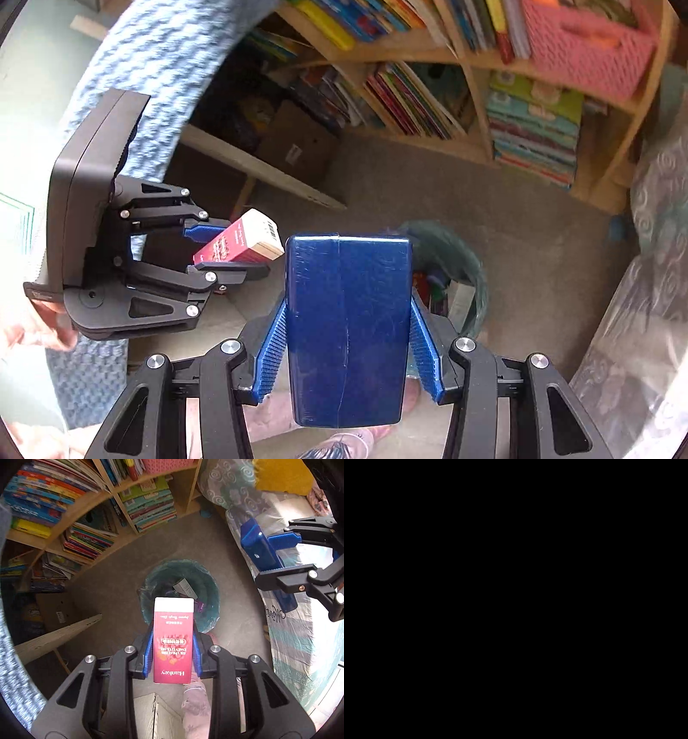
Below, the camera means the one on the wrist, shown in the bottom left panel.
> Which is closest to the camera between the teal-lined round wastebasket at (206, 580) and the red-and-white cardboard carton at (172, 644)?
the red-and-white cardboard carton
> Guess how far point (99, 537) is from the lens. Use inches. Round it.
20 in
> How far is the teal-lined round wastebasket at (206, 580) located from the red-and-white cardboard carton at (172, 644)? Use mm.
358 mm
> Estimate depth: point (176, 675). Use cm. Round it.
9 cm
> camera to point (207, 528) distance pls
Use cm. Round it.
66 cm
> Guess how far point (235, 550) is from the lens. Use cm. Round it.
67 cm
